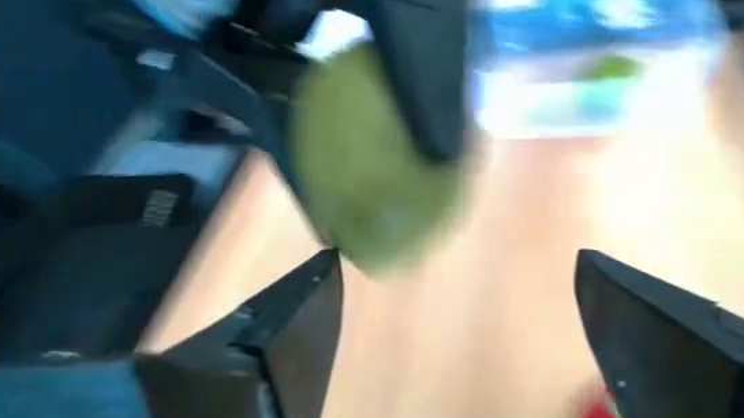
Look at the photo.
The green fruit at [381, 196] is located 1.1 inches from the end effector's fingertips.
